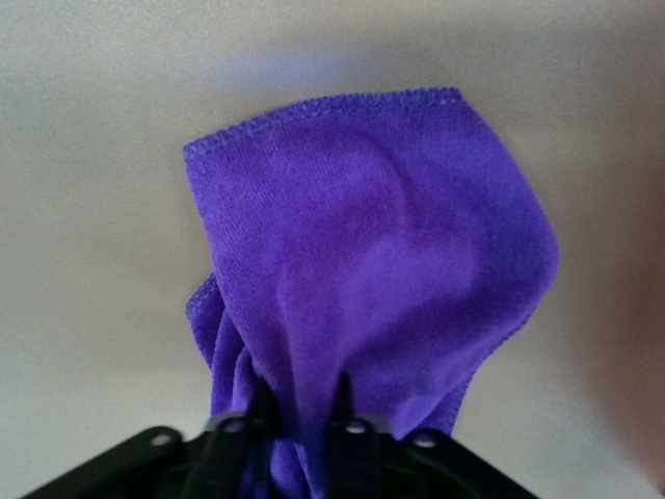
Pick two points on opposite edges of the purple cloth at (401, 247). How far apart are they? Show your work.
Real size ≈ 14.4 cm
Endpoints: (198, 347), (528, 186)
Size in the image = sqrt((528 - 198)^2 + (347 - 186)^2) = 367 px
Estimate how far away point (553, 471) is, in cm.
23.0
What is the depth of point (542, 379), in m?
0.193
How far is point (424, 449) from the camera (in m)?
0.106
